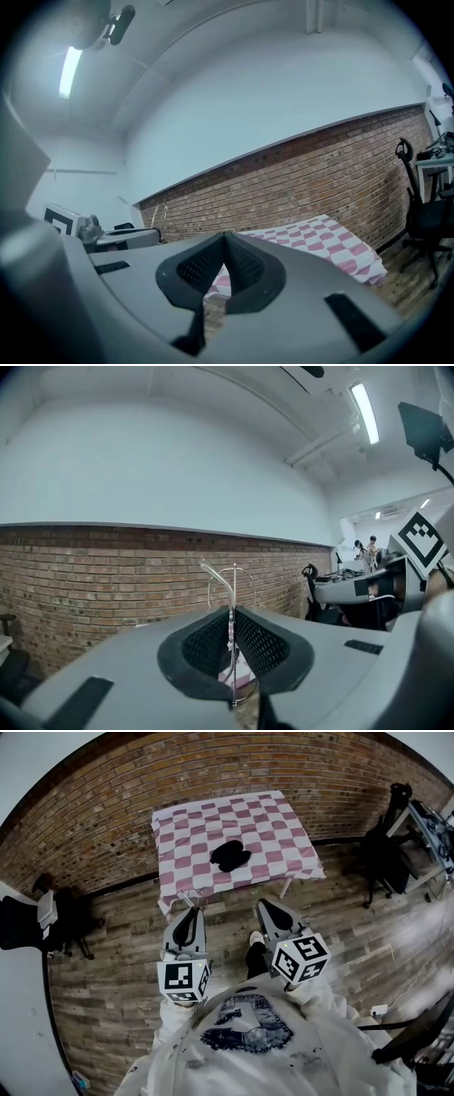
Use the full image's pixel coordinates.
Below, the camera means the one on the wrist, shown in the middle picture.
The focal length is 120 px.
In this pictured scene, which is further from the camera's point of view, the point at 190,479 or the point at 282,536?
the point at 282,536

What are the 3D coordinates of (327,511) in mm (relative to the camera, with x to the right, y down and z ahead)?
(2427, -882, 2399)

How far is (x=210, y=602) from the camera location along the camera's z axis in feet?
3.098

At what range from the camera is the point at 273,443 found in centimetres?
164.2

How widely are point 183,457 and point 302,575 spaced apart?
2.050m

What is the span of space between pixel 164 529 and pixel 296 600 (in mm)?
1795

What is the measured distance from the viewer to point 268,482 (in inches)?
52.35

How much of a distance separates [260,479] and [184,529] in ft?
3.401

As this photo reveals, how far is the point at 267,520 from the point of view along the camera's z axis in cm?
121.0

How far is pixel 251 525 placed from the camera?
43.10 inches

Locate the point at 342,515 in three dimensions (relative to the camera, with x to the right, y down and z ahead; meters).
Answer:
(2.735, -0.768, 2.215)

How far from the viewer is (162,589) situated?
0.797 m

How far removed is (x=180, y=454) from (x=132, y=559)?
902mm

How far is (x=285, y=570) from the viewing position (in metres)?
1.457

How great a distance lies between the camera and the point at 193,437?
0.916 m

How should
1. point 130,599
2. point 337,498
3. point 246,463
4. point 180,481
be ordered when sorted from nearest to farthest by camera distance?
point 130,599, point 180,481, point 246,463, point 337,498

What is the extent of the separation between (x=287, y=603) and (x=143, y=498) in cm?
181.0

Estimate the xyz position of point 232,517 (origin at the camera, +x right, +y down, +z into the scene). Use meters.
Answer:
(0.044, -0.259, 1.004)

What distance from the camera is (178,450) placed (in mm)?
837

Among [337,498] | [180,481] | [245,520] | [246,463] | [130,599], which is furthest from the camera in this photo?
[337,498]

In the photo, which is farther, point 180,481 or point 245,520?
point 245,520

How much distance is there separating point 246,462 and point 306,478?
66.45 inches
